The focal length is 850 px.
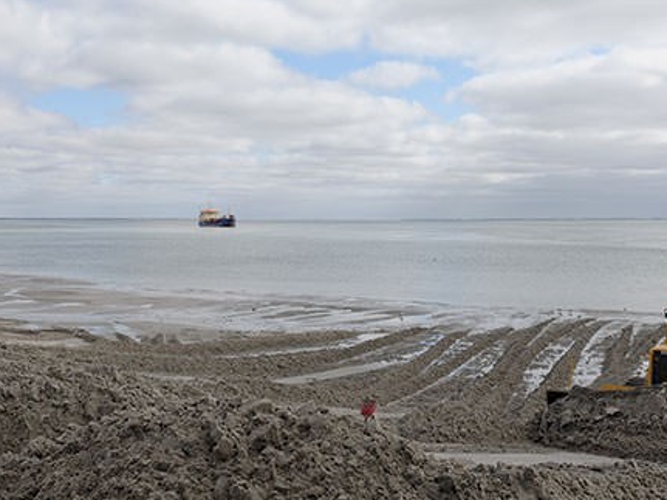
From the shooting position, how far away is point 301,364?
2027 cm

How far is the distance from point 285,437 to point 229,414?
27.8 inches

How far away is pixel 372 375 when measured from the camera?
18.8 meters

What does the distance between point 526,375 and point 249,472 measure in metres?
14.3

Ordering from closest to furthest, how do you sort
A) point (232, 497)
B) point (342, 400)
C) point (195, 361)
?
point (232, 497) → point (342, 400) → point (195, 361)

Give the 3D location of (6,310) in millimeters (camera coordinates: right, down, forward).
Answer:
(-12140, 2263, 30831)

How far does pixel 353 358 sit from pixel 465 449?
886cm

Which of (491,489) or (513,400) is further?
(513,400)

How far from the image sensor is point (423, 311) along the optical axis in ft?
105

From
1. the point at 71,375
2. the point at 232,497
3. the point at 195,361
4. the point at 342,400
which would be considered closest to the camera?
the point at 232,497

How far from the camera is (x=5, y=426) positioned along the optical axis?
33.6 ft

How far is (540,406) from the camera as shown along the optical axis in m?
15.6

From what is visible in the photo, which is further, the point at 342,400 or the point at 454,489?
the point at 342,400

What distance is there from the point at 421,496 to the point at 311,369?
1393 cm

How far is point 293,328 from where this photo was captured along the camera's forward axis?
89.4ft

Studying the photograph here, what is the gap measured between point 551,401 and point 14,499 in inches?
382

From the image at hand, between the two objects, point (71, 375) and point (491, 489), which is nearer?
point (491, 489)

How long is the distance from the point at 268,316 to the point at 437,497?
79.9 feet

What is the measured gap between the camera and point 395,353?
72.9ft

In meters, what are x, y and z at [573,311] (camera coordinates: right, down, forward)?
(8.71, 2.28, 31.81)

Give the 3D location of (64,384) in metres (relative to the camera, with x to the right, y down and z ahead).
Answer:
(-3.61, 1.81, 11.16)

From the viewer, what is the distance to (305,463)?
6.16 m

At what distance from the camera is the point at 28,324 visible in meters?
26.9
